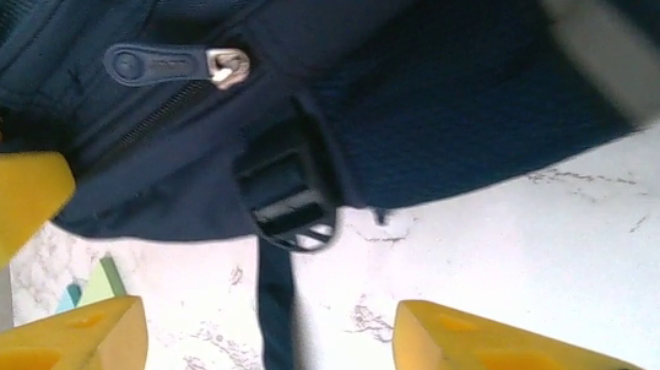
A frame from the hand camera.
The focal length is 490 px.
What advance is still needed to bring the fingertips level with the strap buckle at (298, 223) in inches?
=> 2.3 inches
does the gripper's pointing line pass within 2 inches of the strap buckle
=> yes
